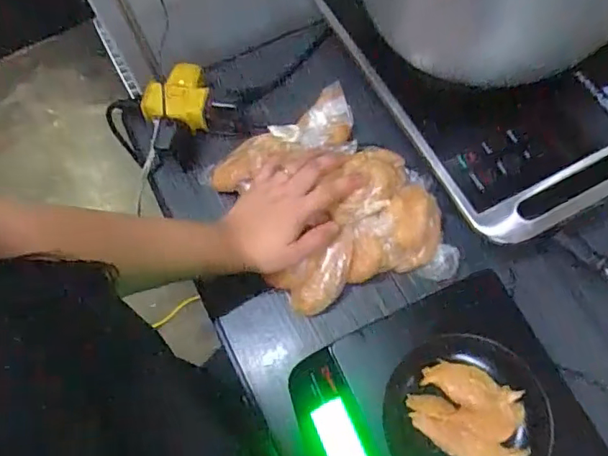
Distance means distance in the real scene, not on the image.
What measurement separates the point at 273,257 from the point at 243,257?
29 millimetres

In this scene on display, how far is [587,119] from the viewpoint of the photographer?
566 mm

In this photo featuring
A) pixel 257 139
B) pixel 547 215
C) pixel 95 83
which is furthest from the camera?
pixel 95 83

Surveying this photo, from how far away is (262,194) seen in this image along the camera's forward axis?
1.767ft

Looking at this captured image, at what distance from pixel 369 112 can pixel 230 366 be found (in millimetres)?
332

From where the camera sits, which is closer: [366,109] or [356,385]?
[356,385]

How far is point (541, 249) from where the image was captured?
552mm

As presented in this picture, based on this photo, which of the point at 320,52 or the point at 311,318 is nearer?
the point at 311,318

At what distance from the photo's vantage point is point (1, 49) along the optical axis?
1.636 metres

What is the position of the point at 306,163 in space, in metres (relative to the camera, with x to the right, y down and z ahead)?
(0.003, -0.067, 0.547)

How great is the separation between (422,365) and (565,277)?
8.09 inches

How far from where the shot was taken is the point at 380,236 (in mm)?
536

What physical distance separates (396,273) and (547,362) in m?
0.176

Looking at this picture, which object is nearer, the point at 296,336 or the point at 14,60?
the point at 296,336

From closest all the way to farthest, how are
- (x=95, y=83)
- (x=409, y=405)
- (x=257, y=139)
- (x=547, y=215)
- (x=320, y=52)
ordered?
1. (x=409, y=405)
2. (x=547, y=215)
3. (x=257, y=139)
4. (x=320, y=52)
5. (x=95, y=83)

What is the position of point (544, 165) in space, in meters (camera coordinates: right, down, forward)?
(0.258, -0.067, 0.555)

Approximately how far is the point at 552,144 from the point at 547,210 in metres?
0.075

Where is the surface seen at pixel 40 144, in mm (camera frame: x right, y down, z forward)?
(-897, -286, 1838)

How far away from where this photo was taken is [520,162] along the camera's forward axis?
0.561 m

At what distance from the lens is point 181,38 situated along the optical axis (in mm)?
1009

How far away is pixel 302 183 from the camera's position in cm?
53.8

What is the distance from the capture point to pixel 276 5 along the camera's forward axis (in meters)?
0.895

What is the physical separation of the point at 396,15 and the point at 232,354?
1.744ft
